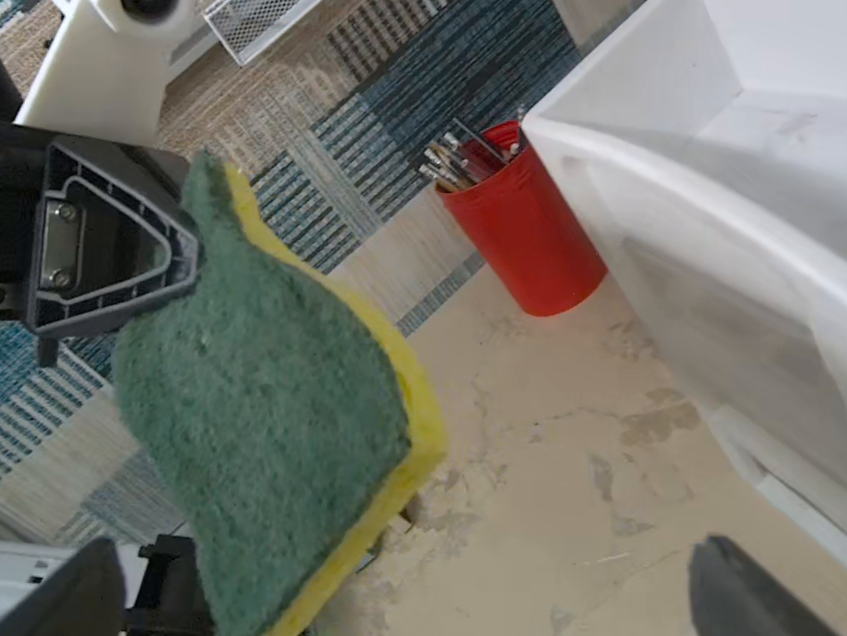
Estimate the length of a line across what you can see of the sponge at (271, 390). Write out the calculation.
True size ≈ 12.3 cm
Opposite edges: (186, 177), (347, 578)
Apparent size = √((347 − 186)² + (578 − 177)²) = 432 px
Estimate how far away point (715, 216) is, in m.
0.17
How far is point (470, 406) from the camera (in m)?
0.58
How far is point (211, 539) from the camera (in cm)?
15.3
